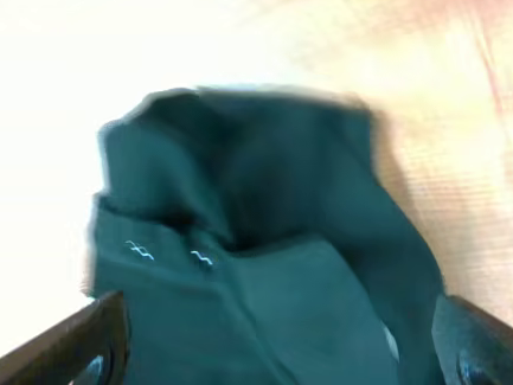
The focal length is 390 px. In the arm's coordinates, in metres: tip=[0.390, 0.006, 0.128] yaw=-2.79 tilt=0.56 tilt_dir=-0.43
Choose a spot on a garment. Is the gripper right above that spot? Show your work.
Garment: at (265, 258)
Spot straight below the gripper: (387, 224)
Error right in the picture ≈ -0.057 m
Error up in the picture ≈ -0.017 m
Picture right, in the arm's axes = (cos(yaw), sin(yaw)) = (cos(-2.79), sin(-2.79)) = (-0.939, -0.344)
Picture up, in the arm's axes = (-sin(yaw), cos(yaw)) = (0.344, -0.939)
Move = error right * picture right + error up * picture up = -0.057 * (-0.939, -0.344) + (-0.017) * (0.344, -0.939) = (0.048, 0.036) m
Target = tip + move = (0.390, 0.006) + (0.048, 0.036) = (0.438, 0.042) m
Distance to move = sqrt(0.048^2 + 0.036^2) = 0.060 m
Lined up (within 0.02 m)? 0.060 >= 0.02, so no
